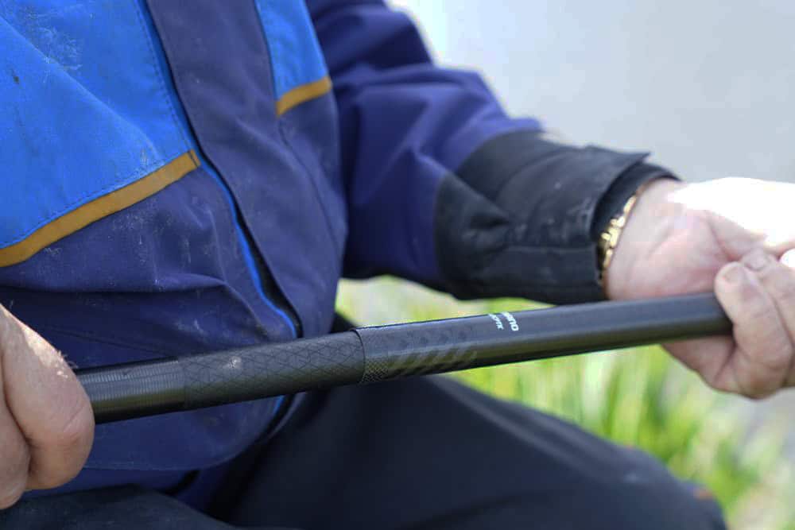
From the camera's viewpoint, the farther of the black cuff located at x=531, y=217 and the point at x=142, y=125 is the black cuff located at x=531, y=217.
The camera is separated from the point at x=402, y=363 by 54.8 centimeters.
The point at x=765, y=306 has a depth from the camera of 61.3 centimeters.
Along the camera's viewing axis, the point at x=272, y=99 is 63.0 centimeters out.
